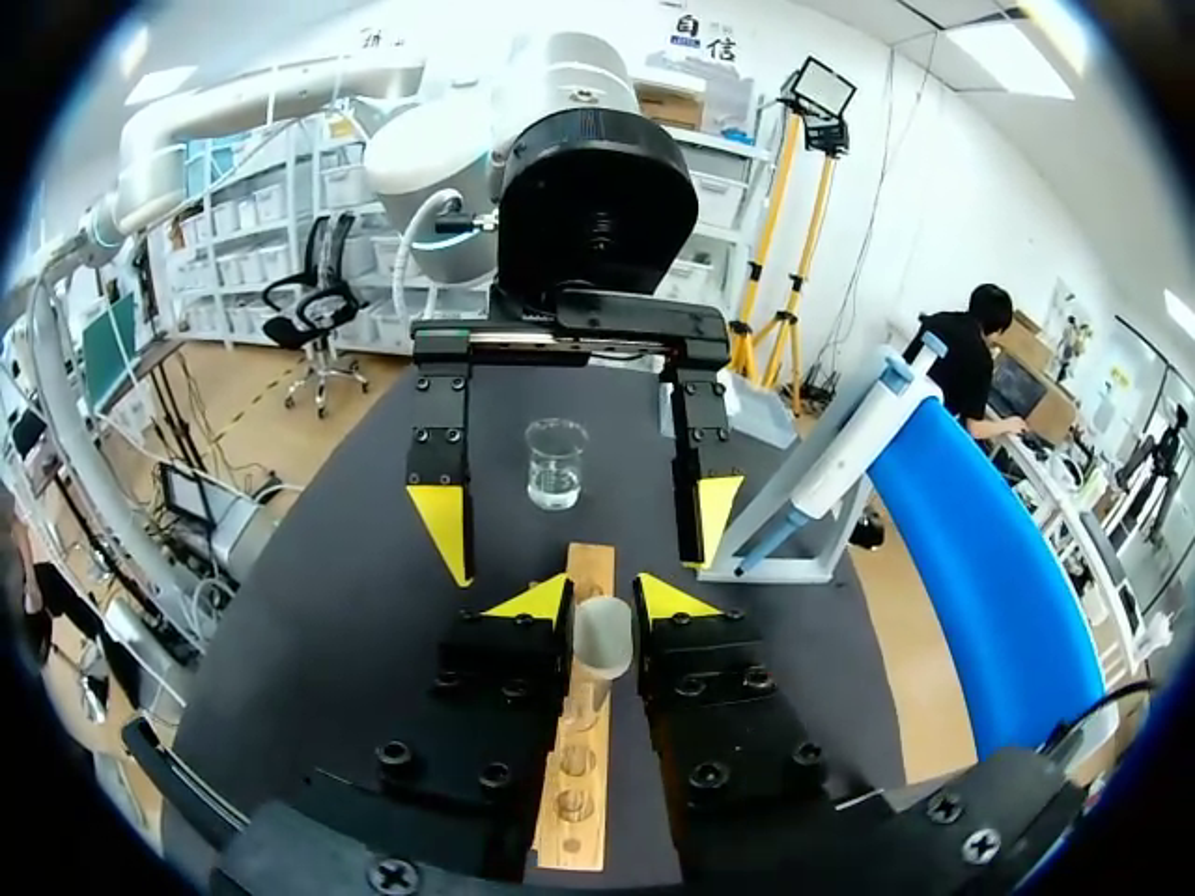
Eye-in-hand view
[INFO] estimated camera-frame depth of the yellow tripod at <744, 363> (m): 1.77
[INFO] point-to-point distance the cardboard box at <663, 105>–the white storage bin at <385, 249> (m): 1.55
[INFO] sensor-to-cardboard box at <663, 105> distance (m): 1.36
